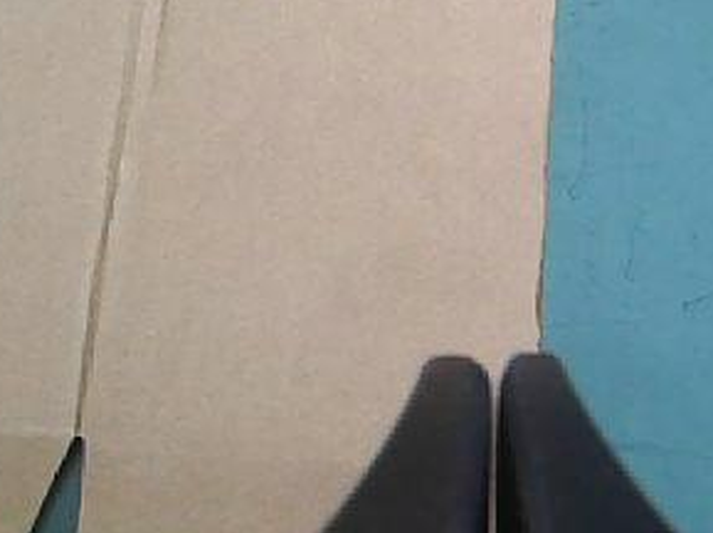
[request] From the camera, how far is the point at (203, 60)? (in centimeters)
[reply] about 29.3 cm
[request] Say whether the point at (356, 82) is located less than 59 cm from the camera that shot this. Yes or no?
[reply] yes
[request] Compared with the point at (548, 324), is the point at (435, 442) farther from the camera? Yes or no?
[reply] no
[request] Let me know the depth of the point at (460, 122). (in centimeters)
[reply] about 29.3 cm
